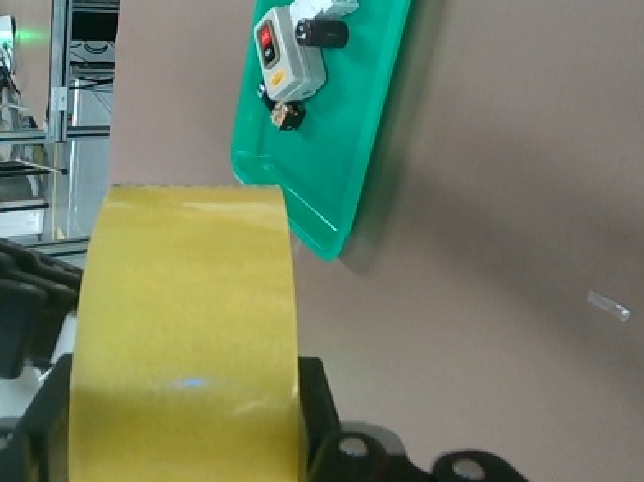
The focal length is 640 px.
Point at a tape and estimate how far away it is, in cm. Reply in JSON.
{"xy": [184, 404], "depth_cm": 13.2}
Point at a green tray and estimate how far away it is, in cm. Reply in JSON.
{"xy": [318, 161], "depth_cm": 75.3}
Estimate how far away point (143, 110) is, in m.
1.30
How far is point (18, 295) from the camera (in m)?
0.21
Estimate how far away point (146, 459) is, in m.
0.13
